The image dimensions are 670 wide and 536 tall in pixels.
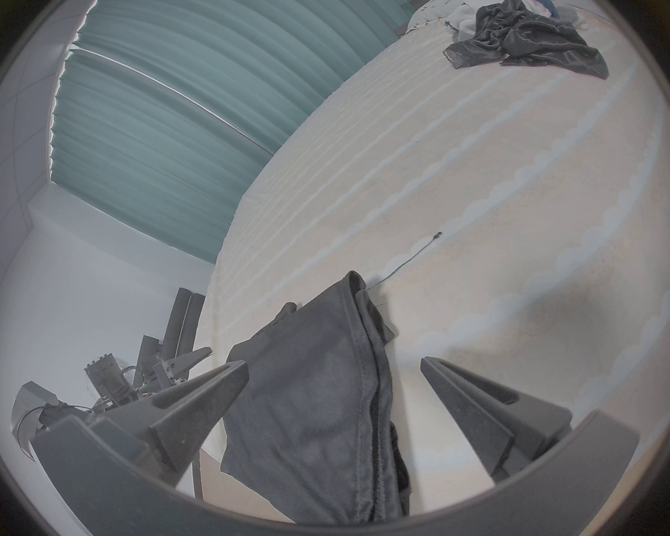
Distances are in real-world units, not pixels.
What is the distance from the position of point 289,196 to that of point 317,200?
0.172 metres

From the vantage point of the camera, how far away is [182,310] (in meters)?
1.704

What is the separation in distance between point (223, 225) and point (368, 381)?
2170 mm

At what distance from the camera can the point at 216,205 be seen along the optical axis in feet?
5.361

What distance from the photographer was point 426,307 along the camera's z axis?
134mm

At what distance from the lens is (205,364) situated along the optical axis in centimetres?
45.1

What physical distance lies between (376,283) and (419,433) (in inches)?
5.01

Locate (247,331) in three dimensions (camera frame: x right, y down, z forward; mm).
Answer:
(-165, 121, 329)

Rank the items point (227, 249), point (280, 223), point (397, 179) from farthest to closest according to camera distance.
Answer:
point (227, 249)
point (280, 223)
point (397, 179)

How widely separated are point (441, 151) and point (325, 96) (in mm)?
1466

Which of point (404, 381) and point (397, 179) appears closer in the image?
point (404, 381)

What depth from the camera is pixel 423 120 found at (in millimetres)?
222

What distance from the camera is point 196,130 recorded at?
3.522ft

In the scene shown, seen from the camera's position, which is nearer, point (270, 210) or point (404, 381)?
point (404, 381)

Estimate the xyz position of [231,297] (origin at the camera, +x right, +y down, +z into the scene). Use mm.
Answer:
(-285, 82, 479)

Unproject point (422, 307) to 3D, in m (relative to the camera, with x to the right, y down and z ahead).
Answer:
(0.068, 0.030, 0.137)

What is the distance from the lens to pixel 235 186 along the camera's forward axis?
5.051ft

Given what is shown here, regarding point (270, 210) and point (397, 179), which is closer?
point (397, 179)

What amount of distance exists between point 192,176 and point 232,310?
5.449 feet

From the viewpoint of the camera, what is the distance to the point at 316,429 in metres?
0.132

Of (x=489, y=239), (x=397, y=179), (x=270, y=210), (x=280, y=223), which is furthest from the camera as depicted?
(x=270, y=210)

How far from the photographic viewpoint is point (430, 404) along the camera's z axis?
0.330 feet
